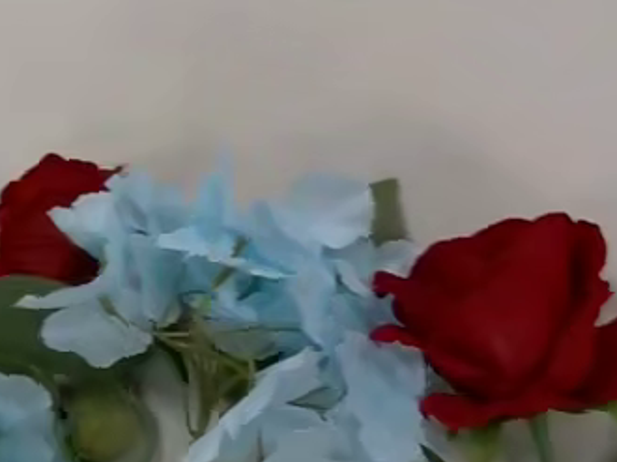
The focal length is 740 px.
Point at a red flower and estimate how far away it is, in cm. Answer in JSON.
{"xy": [505, 318], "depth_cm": 23.1}
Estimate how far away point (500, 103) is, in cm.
31.2
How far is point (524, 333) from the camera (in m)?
0.230
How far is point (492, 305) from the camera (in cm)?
23.2
